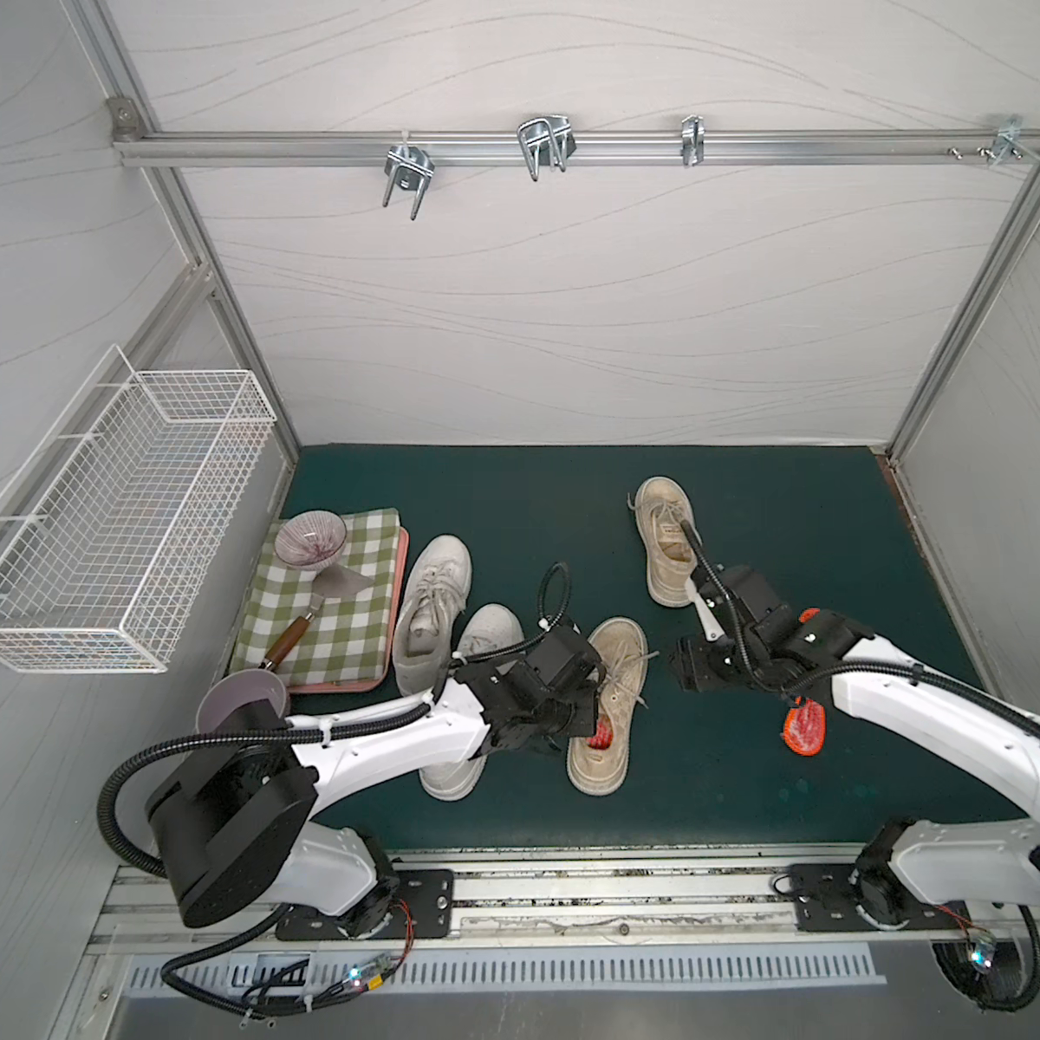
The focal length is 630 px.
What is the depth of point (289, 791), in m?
0.43
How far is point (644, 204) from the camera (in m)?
0.90
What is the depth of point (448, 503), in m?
1.13
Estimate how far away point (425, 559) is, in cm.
102.8
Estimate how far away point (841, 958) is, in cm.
72.2
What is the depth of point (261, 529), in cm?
111.4
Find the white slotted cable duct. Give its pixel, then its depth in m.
(360, 973), 0.698 m
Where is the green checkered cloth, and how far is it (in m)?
(349, 638), 0.975 m
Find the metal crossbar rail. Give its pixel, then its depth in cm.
(128, 148), 78.4 cm
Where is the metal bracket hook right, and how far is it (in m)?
(1009, 144), 0.775 m
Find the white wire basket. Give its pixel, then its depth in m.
(93, 555), 0.691 m
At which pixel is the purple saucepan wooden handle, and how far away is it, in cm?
(223, 702), 86.8 cm
